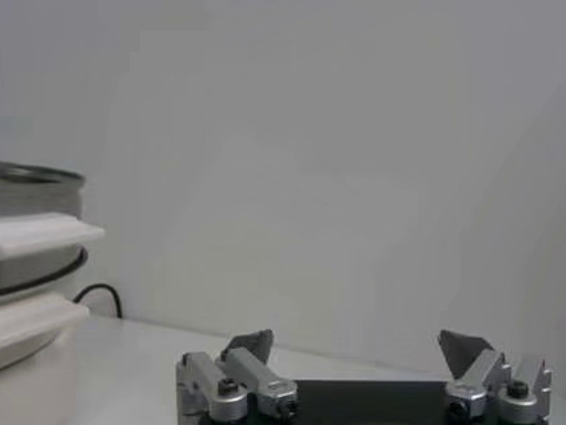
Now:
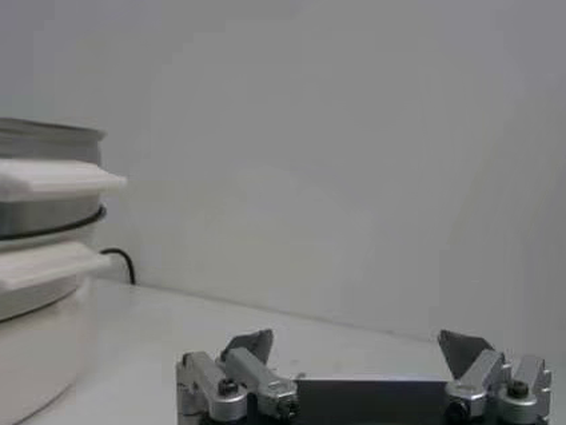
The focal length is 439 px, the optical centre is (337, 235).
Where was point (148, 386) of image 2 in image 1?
out of view
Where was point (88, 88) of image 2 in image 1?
[75, 126]
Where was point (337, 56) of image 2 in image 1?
[318, 91]
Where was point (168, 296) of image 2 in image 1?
[157, 330]
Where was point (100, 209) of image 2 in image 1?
[81, 254]
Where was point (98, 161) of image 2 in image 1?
[78, 209]
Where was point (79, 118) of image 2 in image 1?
[66, 154]
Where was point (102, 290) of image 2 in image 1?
[87, 328]
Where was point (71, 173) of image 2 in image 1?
[46, 229]
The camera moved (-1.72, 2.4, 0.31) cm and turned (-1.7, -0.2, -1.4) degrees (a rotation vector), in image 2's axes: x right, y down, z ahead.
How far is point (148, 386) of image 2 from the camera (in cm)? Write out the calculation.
In image 1: out of view, so can't triangulate
Depth by eye ≈ 40.2 cm
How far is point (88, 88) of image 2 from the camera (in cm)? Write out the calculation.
In image 1: (75, 126)
Lens distortion: small
Corrected for the turn = (75, 126) rotated by (1.7, 0.2, 1.4) degrees = (78, 106)
Disparity in y = 106 − 88 = 18 px
Pixels from centre = 106 − 235 = -129 px
Depth = (focal length × move down − pixels from centre × move ahead) / disparity = (439 × 2.4 − (-129) × 0.31) / 18 = (1053.6 − (-39.99)) / 18 = 1093.59 / 18 = 60.8 cm
